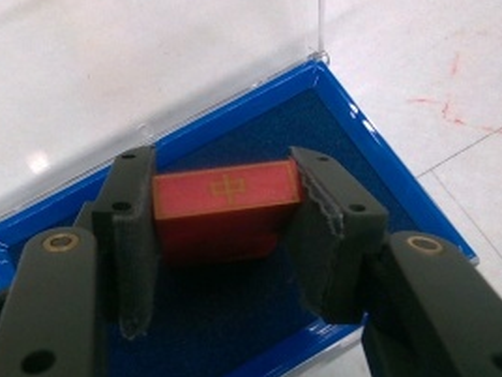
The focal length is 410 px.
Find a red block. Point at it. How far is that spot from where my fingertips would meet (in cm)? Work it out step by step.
Where the fingertips would meet: pixel (211, 201), depth ≈ 10.8 cm
Red block: pixel (223, 207), depth ≈ 9.1 cm
Ahead = object depth − fingertip depth = 9.1 − 10.8 = -1.7 cm
Right of the fingertips ≈ 0.2 cm
Down from the fingertips ≈ 0.2 cm
Distance = √(ahead² + right² + down²) = √((-1.7)² + 0.2² + 0.2²) = 1.7 cm
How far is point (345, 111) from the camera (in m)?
0.137
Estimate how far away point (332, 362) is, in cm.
12.9
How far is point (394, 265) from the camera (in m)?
0.073
